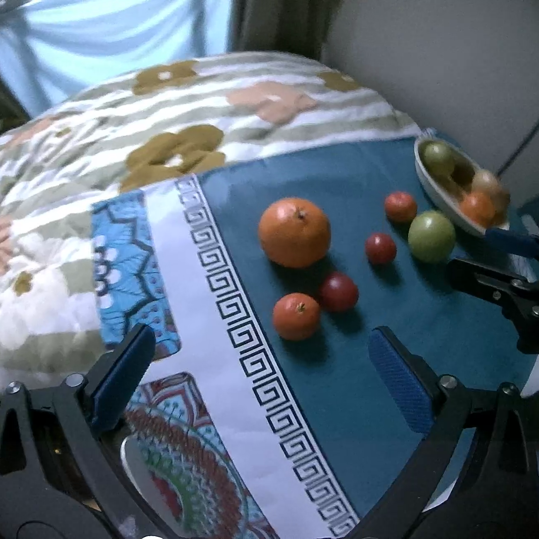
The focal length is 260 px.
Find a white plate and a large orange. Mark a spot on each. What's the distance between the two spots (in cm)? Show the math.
White plate: pixel (438, 195), depth ≈ 25.9 cm
Large orange: pixel (293, 229), depth ≈ 19.2 cm
Offset in the image plane ≈ 20.3 cm
Depth offset = 25.9 − 19.2 = 6.7 cm
Distance = √(offset in the image plane² + depth offset²) = √(20.3² + 6.7²) = 21.4 cm
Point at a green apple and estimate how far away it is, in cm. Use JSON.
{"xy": [431, 236], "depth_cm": 21.0}
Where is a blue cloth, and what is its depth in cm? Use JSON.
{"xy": [463, 336], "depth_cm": 20.1}
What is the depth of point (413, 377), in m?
0.068
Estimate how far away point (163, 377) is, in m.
0.169
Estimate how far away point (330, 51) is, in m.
1.072
